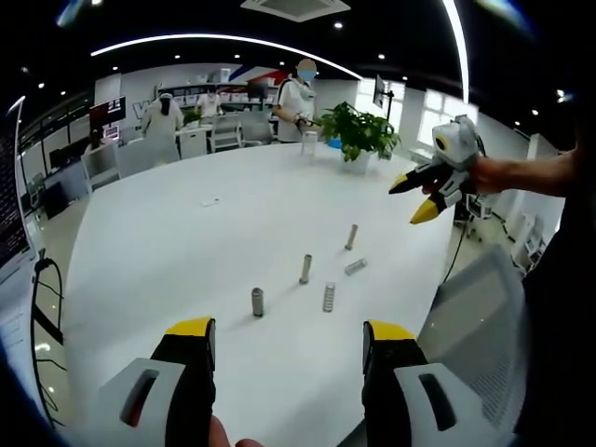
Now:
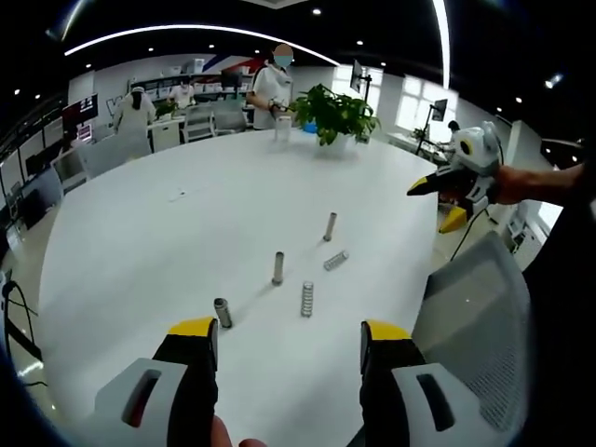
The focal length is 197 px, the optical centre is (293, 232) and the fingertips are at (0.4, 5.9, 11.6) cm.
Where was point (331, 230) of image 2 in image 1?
[352, 240]
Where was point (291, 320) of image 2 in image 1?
[313, 316]
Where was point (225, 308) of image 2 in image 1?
[261, 297]
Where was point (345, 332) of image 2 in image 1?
[357, 332]
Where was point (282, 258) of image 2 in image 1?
[310, 260]
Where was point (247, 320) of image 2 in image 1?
[274, 313]
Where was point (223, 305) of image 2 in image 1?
[260, 294]
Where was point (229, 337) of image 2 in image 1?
[258, 326]
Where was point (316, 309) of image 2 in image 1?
[336, 307]
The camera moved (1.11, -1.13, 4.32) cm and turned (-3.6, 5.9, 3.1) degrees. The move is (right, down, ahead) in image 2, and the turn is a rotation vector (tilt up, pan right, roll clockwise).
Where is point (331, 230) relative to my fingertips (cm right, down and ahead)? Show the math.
Same point in image 1: (352, 240)
Lens distortion: small
Corrected for the turn = (352, 240) rotated by (3.6, -5.9, -3.1) degrees = (330, 225)
Parallax in y = 225 − 230 = -5 px, too small to triangulate
Estimated depth ≈ 36.2 cm
Right of the camera = (x − centre x) × depth / focal length = (331 − 293) × 36.2 / 197 = 7.0 cm
Down from the camera = (y − centre y) × depth / focal length = (230 − 232) × 36.2 / 197 = -0.4 cm
From the fingertips = (right, down, depth) − fingertips = (7.0, -0.4, 36.2) − (0.4, 5.9, 11.6) = (6.6, -6.3, 24.6) cm
Would the fingertips close on that exact spot? no
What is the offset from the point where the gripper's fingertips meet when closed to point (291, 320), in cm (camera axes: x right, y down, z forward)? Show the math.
Same point in image 1: (313, 316)
Lens distortion: too large to triangulate
Estimated depth ≈ 23.9 cm
Right of the camera ≈ -0.3 cm
Down from the camera ≈ 11.5 cm
From the fingertips = (right, down, depth) − fingertips = (-0.3, 11.5, 23.9) − (0.4, 5.9, 11.6) = (-0.7, 5.6, 12.3) cm
Would the fingertips close on that exact spot? no
